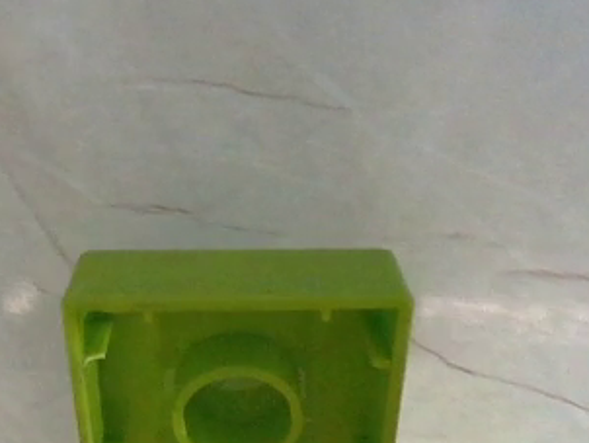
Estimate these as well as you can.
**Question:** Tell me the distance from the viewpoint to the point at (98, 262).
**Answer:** Approx. 75 mm.

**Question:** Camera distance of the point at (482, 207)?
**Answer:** Approx. 100 mm.

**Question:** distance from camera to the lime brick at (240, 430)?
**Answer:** Approx. 80 mm.

